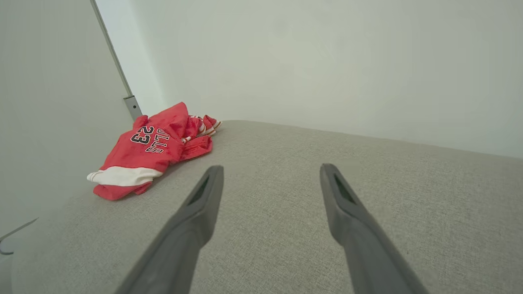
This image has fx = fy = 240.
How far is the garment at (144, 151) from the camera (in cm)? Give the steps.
Physical size ≈ 20.5 cm
Endpoints: (96, 182), (199, 118)
Apparent size = √((199 - 96)² + (182 - 118)²) = 121 px
Distance from the camera = focal length · physical size / apparent size = 240 · 20.5 / 121 = 40.7 cm
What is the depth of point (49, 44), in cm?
78.0
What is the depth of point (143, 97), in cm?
106.5
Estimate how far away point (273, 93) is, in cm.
72.7
